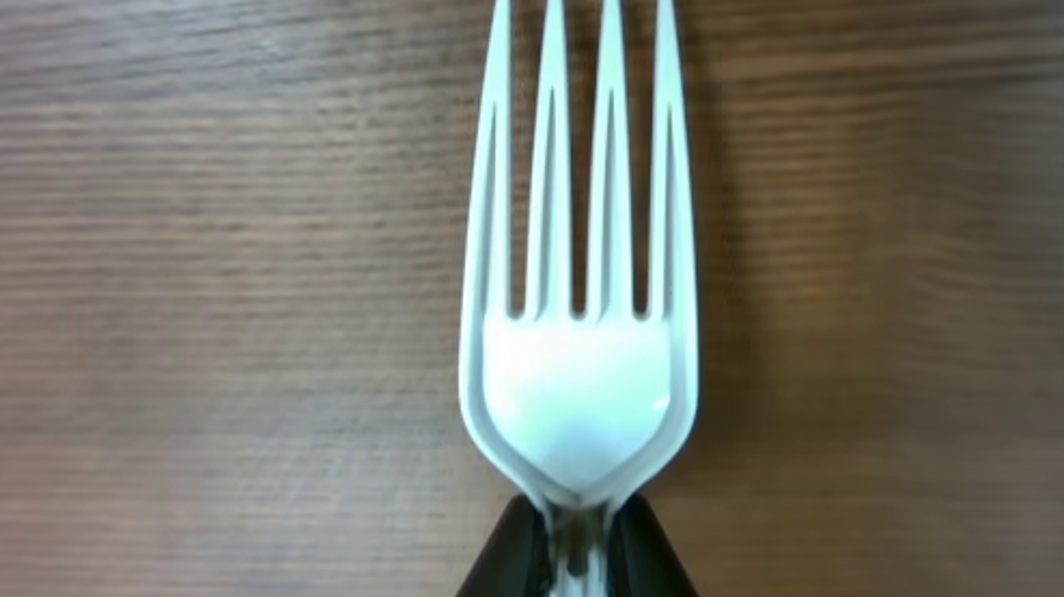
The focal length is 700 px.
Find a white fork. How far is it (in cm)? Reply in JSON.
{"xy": [576, 378], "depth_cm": 8.6}
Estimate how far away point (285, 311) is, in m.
0.097
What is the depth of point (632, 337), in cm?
8.5
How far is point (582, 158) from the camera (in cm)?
8.5
